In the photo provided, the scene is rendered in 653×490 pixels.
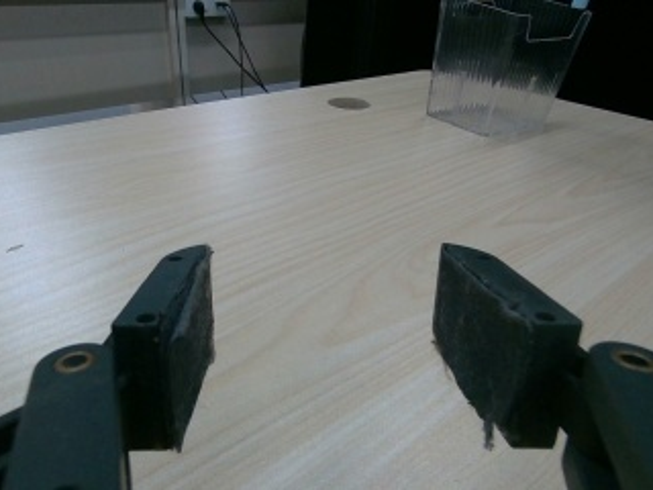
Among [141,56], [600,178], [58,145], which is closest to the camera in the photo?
[58,145]

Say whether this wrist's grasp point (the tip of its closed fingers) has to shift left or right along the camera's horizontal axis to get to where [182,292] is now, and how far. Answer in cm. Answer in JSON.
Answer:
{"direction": "left", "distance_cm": 2.6}

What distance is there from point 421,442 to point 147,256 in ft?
0.533

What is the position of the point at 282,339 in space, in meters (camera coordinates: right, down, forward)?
(-0.019, 0.041, 0.190)

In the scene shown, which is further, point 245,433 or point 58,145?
point 58,145

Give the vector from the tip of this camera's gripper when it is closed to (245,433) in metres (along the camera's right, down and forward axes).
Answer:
(-0.028, 0.058, 0.037)

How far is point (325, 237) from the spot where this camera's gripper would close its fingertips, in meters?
0.149

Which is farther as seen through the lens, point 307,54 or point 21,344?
point 307,54

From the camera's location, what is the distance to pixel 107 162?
0.324 metres

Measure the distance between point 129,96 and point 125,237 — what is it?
4.279 feet

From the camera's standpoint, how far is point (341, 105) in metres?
0.495

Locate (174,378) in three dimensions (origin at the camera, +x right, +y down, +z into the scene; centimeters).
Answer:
(-2.5, 2.2, 7.0)

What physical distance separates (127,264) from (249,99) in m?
0.316

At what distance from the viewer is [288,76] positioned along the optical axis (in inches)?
68.00

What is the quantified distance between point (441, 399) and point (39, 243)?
0.220 meters

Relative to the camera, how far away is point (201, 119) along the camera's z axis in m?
0.420

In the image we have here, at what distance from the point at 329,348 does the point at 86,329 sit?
105mm

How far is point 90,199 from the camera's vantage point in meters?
0.278

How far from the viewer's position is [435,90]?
0.463 metres

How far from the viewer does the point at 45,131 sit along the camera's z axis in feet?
1.193

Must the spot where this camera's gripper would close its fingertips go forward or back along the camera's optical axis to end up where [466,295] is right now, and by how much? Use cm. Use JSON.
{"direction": "back", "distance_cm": 2.5}

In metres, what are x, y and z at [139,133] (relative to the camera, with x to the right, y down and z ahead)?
(-0.165, -0.098, 0.378)

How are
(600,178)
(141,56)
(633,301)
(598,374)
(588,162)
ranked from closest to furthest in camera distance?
(598,374)
(633,301)
(600,178)
(588,162)
(141,56)

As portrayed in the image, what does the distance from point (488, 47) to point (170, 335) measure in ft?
1.361

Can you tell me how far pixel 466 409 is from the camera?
0.170m

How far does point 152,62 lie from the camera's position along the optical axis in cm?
136.0

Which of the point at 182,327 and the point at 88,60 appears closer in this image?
the point at 182,327
